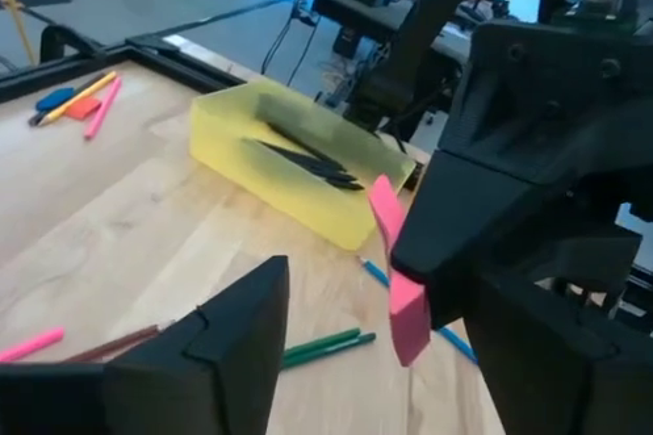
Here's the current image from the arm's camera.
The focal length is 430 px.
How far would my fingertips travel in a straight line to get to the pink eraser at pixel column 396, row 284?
10 millimetres
